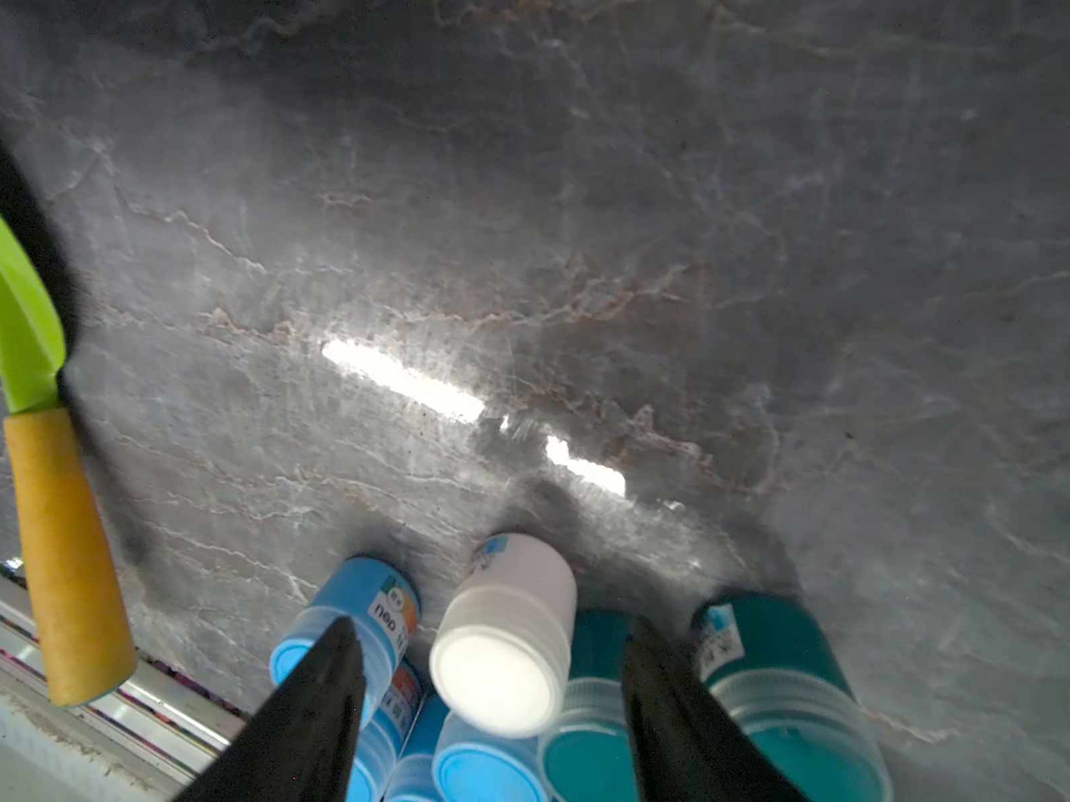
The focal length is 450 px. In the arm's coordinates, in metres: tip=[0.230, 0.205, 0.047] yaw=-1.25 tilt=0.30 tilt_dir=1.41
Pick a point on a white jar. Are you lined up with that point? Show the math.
White jar: at (503, 644)
Going straight down, the gripper lands at: (501, 603)
Gap right in the image ≈ 0.002 m
Gap up in the image ≈ -0.006 m
Image right, in the arm's axes = (cos(yaw), sin(yaw)) = (cos(-1.25), sin(-1.25)) = (0.315, -0.949)
Image up, in the arm's axes = (-sin(yaw), cos(yaw)) = (0.949, 0.315)
Move = gap right × image right + gap up × image up = 0.002 × (0.315, -0.949) + (-0.006) × (0.949, 0.315) = (-0.005, -0.004) m
Target = tip + move = (0.230, 0.205) + (-0.005, -0.004) = (0.225, 0.201) m
Distance to move = √((-0.005)² + (-0.004)²) = 0.006 m
Lined up (within 0.02 m)? 0.006 < 0.02, so yes
